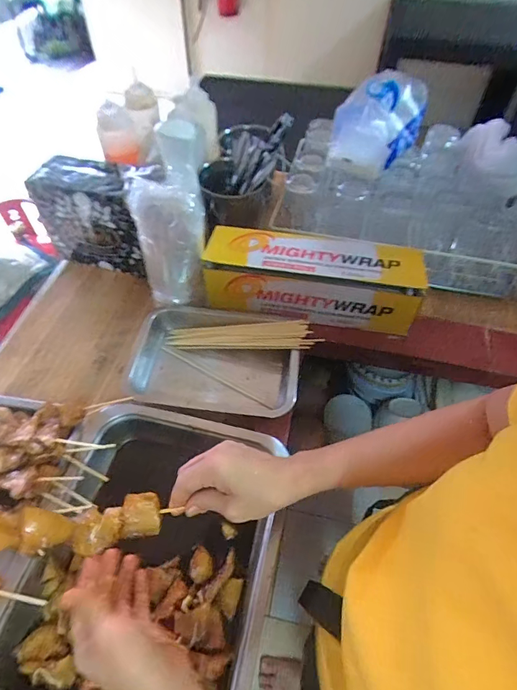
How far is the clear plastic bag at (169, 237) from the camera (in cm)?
62.7
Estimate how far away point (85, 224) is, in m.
0.70
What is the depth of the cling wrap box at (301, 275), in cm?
69.4
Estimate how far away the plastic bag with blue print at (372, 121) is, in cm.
71.8
